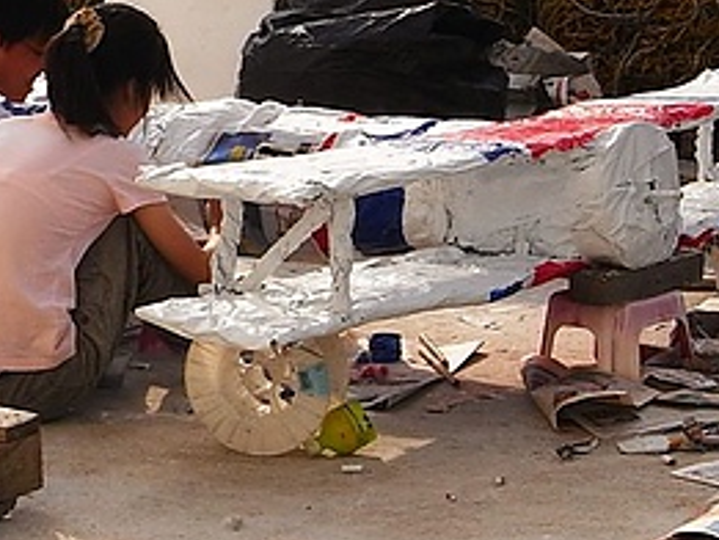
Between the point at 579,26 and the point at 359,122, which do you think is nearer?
the point at 359,122

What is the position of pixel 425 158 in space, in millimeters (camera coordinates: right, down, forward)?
(161, -271, 6302)

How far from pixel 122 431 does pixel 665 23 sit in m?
3.91

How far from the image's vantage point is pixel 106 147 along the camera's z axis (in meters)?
6.48

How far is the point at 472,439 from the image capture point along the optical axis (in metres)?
6.63

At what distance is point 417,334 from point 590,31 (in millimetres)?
2742

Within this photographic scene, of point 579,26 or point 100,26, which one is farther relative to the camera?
point 579,26

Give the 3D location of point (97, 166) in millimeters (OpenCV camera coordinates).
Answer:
(-655, -258, 6459)

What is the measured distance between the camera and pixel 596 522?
5951 mm

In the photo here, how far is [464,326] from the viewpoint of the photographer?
25.6 ft

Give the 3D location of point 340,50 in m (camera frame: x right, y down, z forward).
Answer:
(-0.06, -0.74, 8.70)

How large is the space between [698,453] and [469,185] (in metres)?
0.91

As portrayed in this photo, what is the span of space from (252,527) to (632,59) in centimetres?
446

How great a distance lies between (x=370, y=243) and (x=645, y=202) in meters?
0.86

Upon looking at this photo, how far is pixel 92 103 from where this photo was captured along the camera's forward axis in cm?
639

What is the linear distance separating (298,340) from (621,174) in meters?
1.13

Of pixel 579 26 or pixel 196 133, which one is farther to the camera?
pixel 579 26

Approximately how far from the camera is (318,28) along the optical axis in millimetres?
8780

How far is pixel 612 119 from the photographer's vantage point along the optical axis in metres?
6.82

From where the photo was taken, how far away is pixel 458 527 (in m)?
5.92

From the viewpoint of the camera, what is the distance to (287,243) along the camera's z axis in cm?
607
